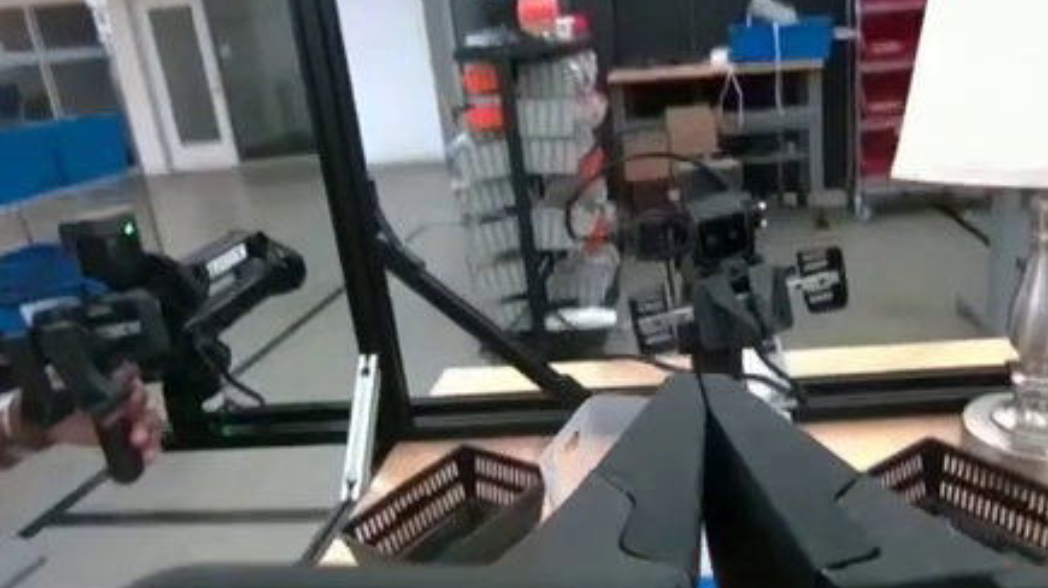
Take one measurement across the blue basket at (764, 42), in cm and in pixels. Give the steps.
Actual size ~ 52.9 cm
Edge pixels: (730, 43), (828, 37)
Size in the image = sqrt((828 - 730)**2 + (43 - 37)**2) = 98 px
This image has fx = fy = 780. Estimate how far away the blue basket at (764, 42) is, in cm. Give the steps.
Depth = focal length * actual size / size in the image = 780 * 52.9 / 98 = 421.0 cm
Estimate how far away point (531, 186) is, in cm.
293.2
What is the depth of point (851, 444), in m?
0.756
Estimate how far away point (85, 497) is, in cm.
246.9
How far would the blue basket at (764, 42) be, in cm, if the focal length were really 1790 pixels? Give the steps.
Depth = focal length * actual size / size in the image = 1790 * 52.9 / 98 = 966.2 cm
